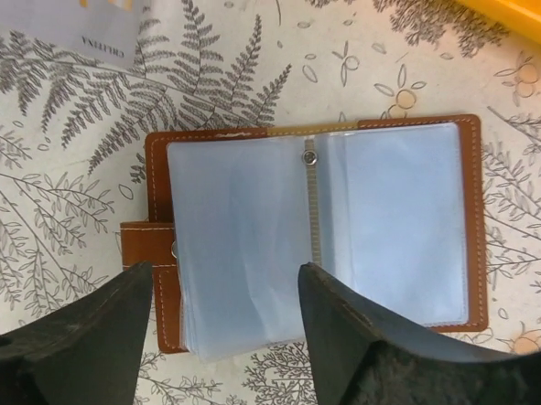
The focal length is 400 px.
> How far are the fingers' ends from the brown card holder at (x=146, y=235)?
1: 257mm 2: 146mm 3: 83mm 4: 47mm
4
